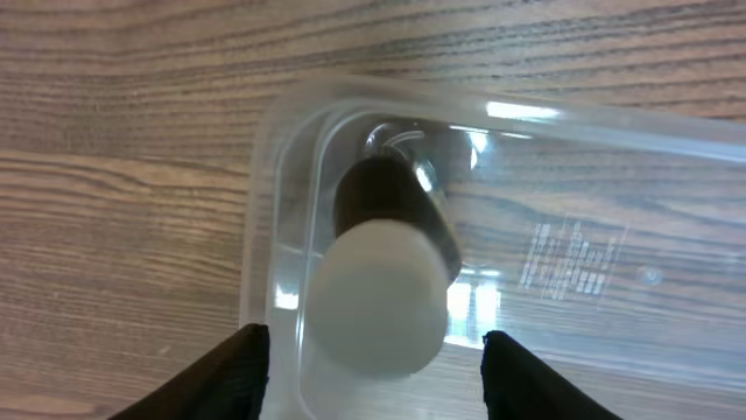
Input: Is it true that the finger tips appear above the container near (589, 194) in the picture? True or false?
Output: False.
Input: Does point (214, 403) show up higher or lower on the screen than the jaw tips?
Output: Lower.
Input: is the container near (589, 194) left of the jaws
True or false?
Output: False.
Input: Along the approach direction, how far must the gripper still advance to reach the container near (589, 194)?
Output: About 90 millimeters.
